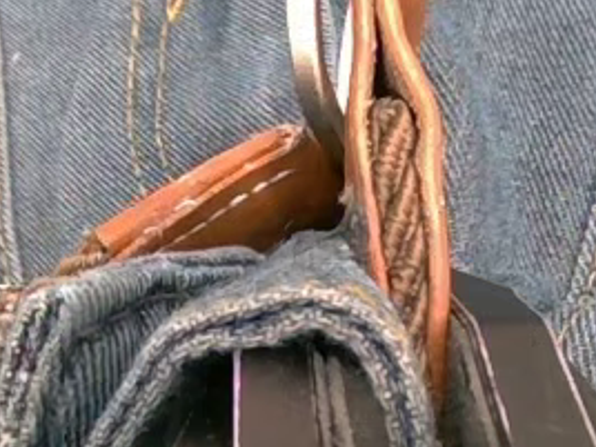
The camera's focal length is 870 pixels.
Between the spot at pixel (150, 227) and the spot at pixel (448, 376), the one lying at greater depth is the spot at pixel (150, 227).
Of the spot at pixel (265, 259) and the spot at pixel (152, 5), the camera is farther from the spot at pixel (152, 5).
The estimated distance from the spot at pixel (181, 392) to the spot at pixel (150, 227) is 3.3 cm.
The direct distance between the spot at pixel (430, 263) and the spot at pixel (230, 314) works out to 1.8 cm.
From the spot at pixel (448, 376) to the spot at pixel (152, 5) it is 12.5 cm.
